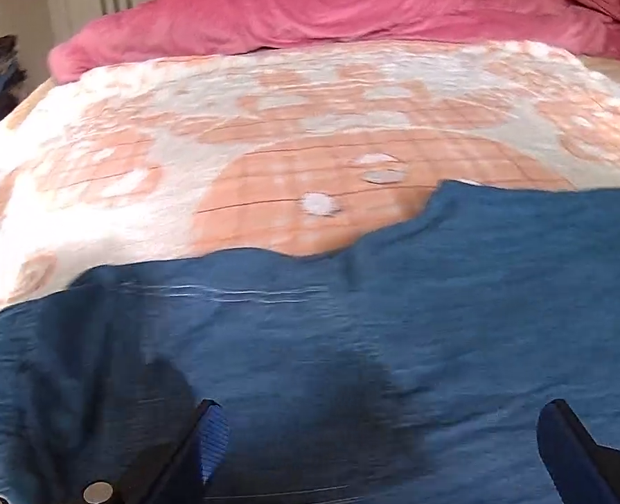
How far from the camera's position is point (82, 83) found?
623 mm

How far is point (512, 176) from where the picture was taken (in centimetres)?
31.9

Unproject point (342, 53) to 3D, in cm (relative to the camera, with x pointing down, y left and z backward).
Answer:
(-33.9, -4.5, -67.3)

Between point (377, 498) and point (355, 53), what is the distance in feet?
2.258

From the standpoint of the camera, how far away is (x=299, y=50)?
0.712m

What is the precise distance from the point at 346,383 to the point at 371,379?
11 mm

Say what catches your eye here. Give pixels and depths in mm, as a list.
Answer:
- pink duvet [367, 5]: 753 mm
- bed [256, 129]: 424 mm

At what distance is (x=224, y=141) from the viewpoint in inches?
16.05

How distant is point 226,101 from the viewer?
1.676 feet

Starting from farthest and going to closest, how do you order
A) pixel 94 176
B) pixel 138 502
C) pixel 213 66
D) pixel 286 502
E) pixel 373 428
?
1. pixel 213 66
2. pixel 94 176
3. pixel 373 428
4. pixel 286 502
5. pixel 138 502

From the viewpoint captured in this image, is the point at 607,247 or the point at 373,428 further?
the point at 607,247

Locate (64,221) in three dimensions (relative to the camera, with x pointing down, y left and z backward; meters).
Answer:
(-0.031, 0.215, -0.327)

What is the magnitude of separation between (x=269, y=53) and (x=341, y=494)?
73.8cm

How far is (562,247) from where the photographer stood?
0.685ft

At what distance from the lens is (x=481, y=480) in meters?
0.134

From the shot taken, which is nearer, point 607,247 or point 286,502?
point 286,502

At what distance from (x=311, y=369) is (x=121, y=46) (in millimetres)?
825

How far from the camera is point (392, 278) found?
8.19 inches
